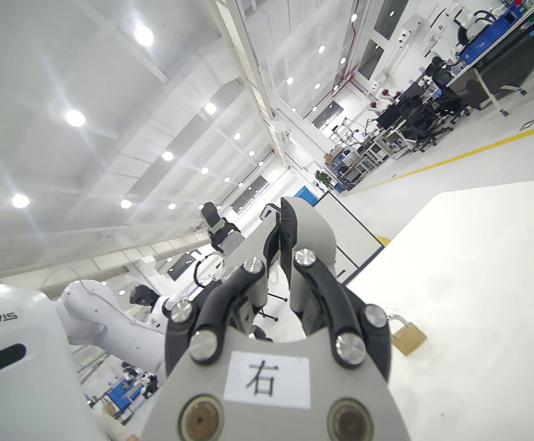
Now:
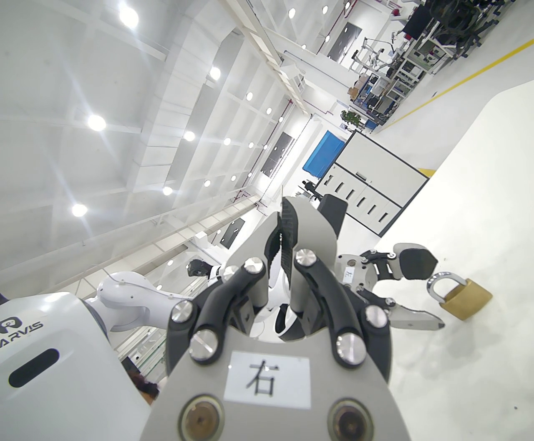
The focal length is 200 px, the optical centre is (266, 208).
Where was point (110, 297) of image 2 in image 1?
[76, 305]
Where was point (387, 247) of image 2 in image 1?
hidden
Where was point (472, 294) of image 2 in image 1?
[412, 335]
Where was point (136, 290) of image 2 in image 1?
[102, 305]
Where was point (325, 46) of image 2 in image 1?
[311, 115]
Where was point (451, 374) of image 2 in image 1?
[396, 397]
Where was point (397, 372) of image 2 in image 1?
hidden
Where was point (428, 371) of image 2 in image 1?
hidden
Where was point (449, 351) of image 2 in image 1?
[395, 380]
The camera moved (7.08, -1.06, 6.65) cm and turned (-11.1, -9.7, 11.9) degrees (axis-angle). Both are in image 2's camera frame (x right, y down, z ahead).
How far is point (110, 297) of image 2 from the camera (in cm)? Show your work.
In image 1: (76, 305)
Lens distortion: too large to triangulate
Depth ≈ 47.7 cm
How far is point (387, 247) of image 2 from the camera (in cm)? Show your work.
In image 1: hidden, so can't triangulate
Depth ≈ 48.0 cm
